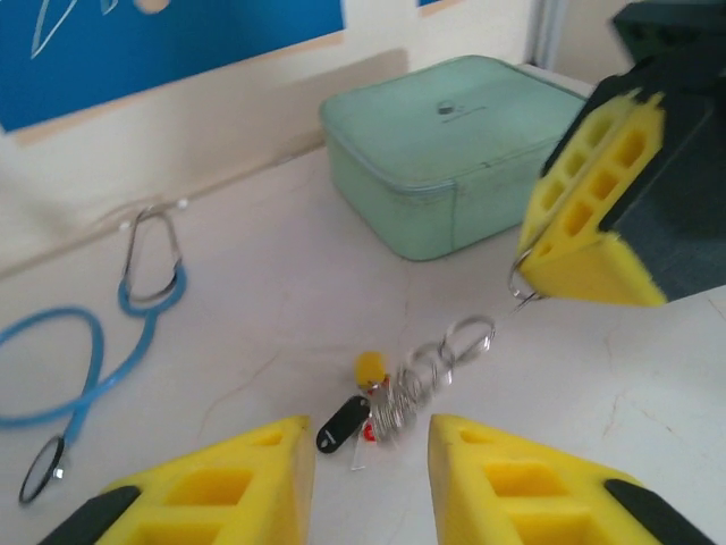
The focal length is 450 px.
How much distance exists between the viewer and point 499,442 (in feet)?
0.252

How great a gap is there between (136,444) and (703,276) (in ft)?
1.179

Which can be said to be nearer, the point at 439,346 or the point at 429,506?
the point at 429,506

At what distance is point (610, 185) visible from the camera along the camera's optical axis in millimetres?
130

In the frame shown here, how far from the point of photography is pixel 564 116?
0.444 meters

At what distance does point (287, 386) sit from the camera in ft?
1.164

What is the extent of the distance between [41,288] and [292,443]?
0.506 m

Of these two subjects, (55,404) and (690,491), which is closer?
(690,491)

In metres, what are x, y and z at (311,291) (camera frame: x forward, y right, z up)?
(0.428, -0.050, -0.018)

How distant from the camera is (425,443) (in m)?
0.311

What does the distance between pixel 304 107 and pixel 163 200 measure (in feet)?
0.749

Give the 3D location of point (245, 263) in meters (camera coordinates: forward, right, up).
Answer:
(0.465, -0.123, 0.008)

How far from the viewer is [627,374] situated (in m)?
0.335

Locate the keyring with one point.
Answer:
(437, 360)

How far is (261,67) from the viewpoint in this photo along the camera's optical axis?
1.834 feet

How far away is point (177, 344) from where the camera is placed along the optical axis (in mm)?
396

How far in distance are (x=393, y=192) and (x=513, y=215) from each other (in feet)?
0.438

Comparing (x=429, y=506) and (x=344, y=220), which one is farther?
(x=344, y=220)
